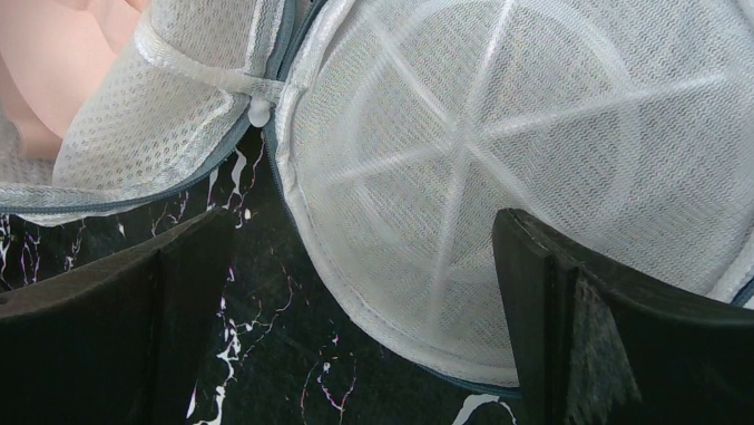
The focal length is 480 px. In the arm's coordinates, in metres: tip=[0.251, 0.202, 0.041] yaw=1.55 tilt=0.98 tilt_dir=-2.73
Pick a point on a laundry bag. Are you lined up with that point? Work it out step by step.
Laundry bag: at (537, 61)
Spot straight below the gripper: (393, 211)
Error right in the picture ≈ 0.049 m
Error up in the picture ≈ 0.046 m
Picture right, in the arm's axes = (cos(yaw), sin(yaw)) = (cos(1.55), sin(1.55)) = (0.021, 1.000)
Picture up, in the arm's axes = (-sin(yaw), cos(yaw)) = (-1.000, 0.021)
Move = error right × picture right + error up × picture up = 0.049 × (0.021, 1.000) + 0.046 × (-1.000, 0.021) = (-0.045, 0.050) m
New position = tip + move = (0.251, 0.202) + (-0.045, 0.050) = (0.206, 0.252) m
Length of the move = √((-0.045)² + 0.050²) = 0.067 m
Lined up (within 0.02 m)? 0.067 ≥ 0.02, so no
